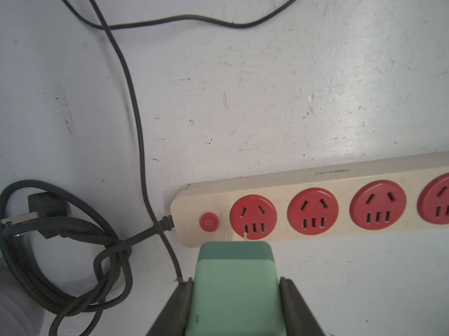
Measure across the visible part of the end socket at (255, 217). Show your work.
Real span: about 3.6 cm
Edges: (230, 209), (276, 224)
Span in pixels = sqrt((276 - 230)^2 + (224 - 209)^2) = 48 px
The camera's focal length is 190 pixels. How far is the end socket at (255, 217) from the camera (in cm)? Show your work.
Distance = focal length * real span / span in pixels = 190 * 3.6 / 48 = 14.2 cm
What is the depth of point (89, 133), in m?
0.175
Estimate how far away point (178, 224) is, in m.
0.158
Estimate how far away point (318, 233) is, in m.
0.147
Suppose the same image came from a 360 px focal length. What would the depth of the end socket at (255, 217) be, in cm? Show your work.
Distance = focal length * real span / span in pixels = 360 * 3.6 / 48 = 27.0 cm
